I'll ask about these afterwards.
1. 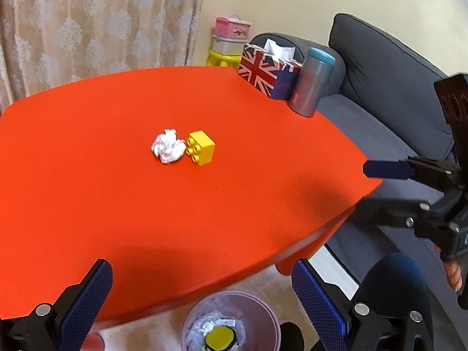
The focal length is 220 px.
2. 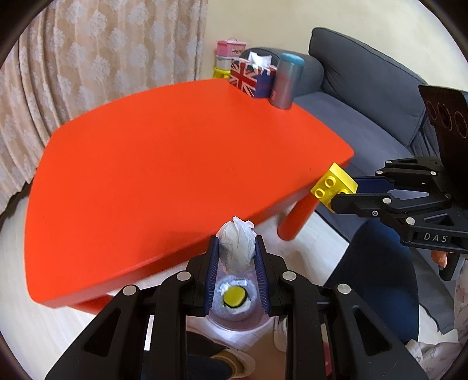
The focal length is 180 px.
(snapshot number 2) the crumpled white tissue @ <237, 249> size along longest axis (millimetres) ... 36
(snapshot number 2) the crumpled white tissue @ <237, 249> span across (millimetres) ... 23
